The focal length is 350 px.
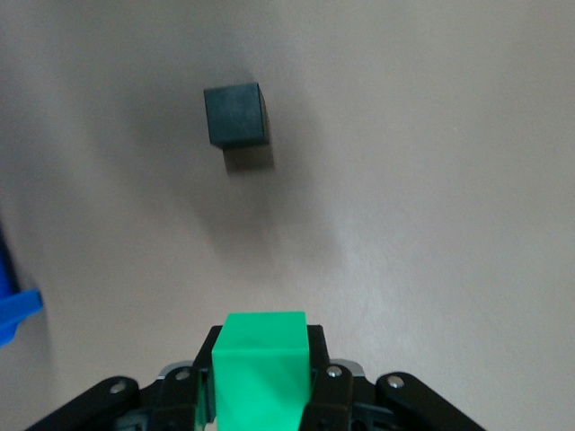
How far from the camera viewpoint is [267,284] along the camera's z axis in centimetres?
25.2

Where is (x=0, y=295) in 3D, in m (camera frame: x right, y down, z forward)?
(-0.203, 0.056, 0.242)

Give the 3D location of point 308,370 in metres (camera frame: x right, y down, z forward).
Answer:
(0.007, 0.054, 0.122)

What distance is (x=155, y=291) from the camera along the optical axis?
0.841ft

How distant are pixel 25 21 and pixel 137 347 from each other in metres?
0.250

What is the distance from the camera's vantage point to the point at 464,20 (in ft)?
0.768

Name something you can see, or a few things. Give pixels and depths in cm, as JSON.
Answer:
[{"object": "green cube", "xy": [260, 373], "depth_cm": 12.2}, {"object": "black cube", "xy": [235, 115], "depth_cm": 20.9}]

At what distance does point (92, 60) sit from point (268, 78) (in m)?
0.128

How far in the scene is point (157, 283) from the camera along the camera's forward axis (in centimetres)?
25.6

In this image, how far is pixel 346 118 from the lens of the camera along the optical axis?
0.794ft

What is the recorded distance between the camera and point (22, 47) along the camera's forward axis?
0.818 ft

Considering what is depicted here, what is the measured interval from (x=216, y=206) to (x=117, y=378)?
15.1 cm

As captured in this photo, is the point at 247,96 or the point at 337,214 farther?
the point at 337,214

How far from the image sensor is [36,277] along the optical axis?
0.260m

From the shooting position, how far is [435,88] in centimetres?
23.8

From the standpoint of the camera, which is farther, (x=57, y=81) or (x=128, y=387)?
(x=57, y=81)

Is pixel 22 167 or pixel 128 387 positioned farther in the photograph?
pixel 22 167

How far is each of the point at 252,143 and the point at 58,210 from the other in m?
0.156
